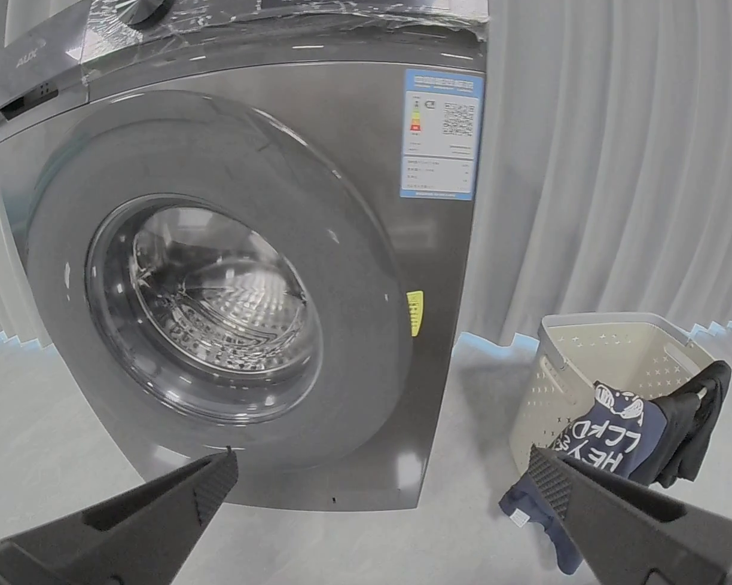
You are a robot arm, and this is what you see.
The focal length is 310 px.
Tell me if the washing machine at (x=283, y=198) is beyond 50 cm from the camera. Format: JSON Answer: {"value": false}
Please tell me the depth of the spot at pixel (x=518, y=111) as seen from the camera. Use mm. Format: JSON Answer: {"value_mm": 735}
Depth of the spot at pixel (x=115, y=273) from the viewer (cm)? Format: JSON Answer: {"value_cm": 34.2}
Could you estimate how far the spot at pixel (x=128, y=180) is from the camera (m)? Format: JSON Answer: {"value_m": 0.256}
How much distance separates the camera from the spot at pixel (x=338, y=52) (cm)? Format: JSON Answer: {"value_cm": 21.5}
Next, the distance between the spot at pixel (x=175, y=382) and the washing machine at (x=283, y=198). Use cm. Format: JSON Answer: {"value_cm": 34.0}
